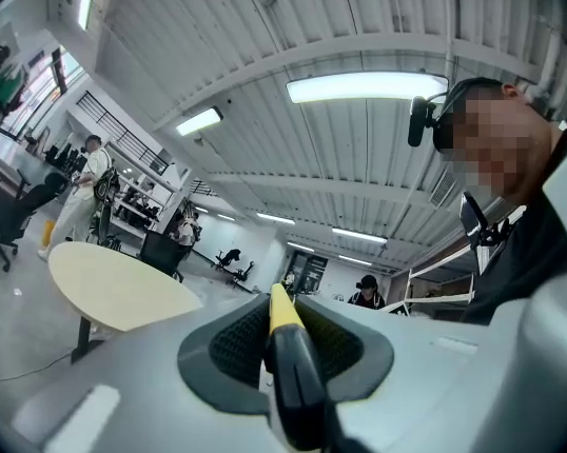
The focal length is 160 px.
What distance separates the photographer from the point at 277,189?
3.488 metres

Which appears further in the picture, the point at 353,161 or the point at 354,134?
the point at 353,161

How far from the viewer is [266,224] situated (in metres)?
6.022

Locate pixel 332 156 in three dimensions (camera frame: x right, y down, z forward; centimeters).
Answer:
(68.9, -97.1, 203.7)

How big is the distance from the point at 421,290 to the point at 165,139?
21.703 ft

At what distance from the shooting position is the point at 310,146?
6.656 feet

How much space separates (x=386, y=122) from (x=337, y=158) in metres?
0.831

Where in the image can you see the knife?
(288, 339)

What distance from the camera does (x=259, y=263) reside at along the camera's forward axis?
562.3 cm

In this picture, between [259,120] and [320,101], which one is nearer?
[320,101]

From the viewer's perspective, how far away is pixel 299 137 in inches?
76.12

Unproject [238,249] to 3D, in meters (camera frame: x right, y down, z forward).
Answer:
(-1.723, 0.888, 5.983)

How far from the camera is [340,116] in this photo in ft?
4.701

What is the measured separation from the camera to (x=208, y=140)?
2678 millimetres

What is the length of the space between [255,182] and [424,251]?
449.8 cm

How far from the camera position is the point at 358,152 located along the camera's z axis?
70.25 inches

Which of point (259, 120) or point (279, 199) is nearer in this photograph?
point (259, 120)

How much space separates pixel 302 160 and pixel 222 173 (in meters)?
2.397
